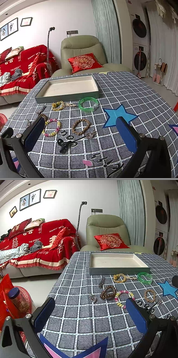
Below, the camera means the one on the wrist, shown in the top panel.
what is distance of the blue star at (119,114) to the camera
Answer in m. approximately 0.269 meters
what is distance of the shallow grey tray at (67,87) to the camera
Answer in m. approximately 0.455 meters
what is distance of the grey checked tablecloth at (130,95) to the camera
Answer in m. approximately 0.358 meters
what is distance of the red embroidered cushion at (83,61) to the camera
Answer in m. approximately 1.122 meters
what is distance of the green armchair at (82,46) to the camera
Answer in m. approximately 1.349 meters
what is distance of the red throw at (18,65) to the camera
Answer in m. approximately 1.264 meters
